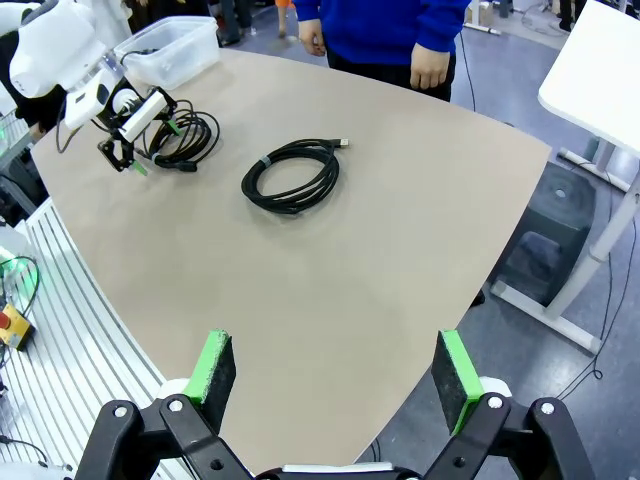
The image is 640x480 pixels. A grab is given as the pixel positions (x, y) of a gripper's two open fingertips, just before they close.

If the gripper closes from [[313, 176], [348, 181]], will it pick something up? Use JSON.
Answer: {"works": true}

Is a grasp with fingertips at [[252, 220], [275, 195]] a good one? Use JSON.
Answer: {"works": true}

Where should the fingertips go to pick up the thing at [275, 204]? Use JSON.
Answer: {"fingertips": [[320, 166], [342, 159]]}

